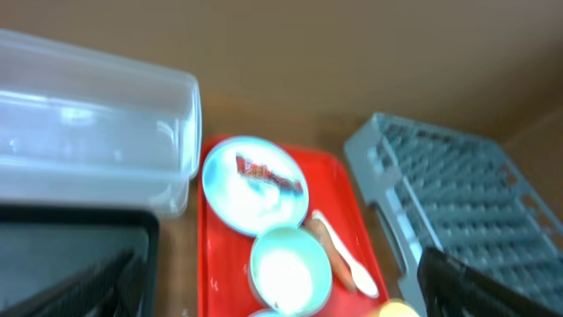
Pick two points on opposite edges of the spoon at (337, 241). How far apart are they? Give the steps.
Real size ~ 16.2 cm
Edges: (317, 210), (374, 297)
Size in the image = sqrt((374 - 317)**2 + (297 - 210)**2) = 104 px
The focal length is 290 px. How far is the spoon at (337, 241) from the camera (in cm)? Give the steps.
Depth = focal length * real size / size in the image = 290 * 16.2 / 104 = 45.2 cm
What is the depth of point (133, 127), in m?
0.444
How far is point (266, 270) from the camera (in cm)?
38.9
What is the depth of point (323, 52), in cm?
55.3
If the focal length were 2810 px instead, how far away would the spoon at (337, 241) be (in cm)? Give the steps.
Depth = focal length * real size / size in the image = 2810 * 16.2 / 104 = 437.7 cm
